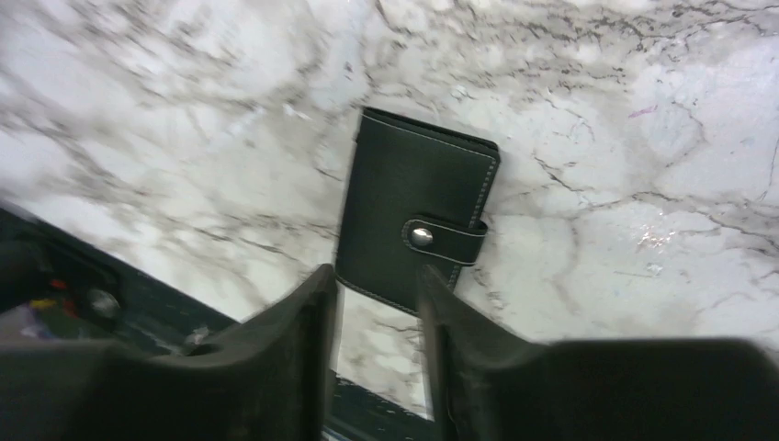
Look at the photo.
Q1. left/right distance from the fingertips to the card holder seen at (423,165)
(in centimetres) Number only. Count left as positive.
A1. -2.1

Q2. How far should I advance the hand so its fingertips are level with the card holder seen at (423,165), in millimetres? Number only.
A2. 70

